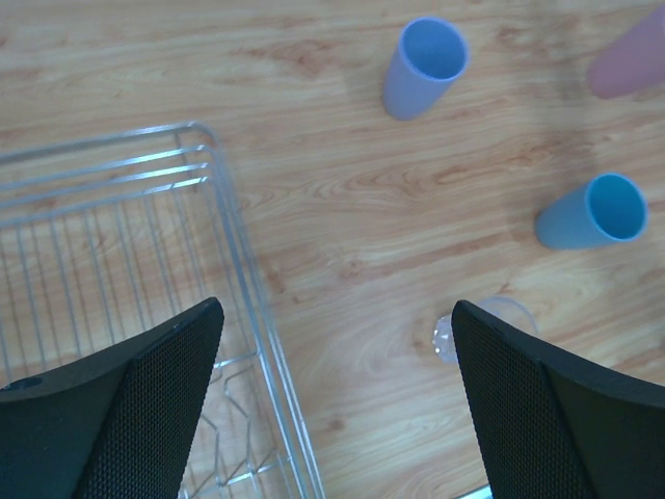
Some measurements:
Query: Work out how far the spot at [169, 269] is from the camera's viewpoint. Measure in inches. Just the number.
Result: 17.1
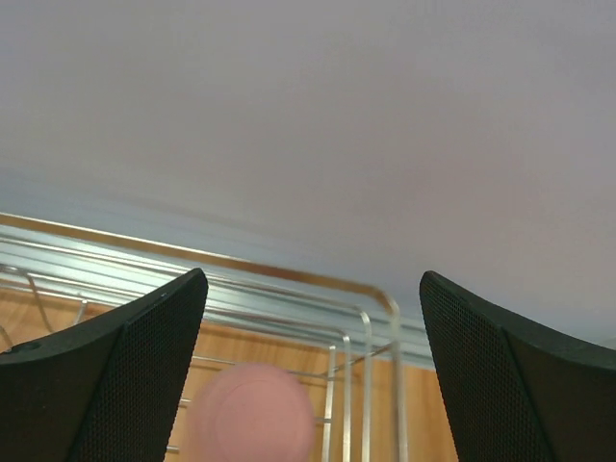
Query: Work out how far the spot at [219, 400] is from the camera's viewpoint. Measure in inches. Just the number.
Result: 6.5
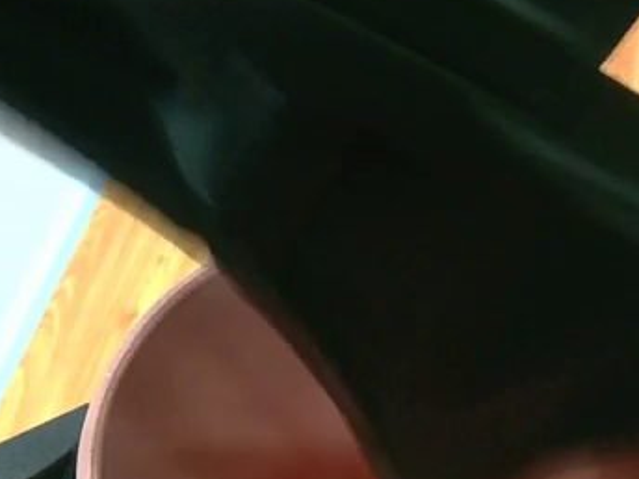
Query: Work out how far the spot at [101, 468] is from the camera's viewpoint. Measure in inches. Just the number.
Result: 3.6
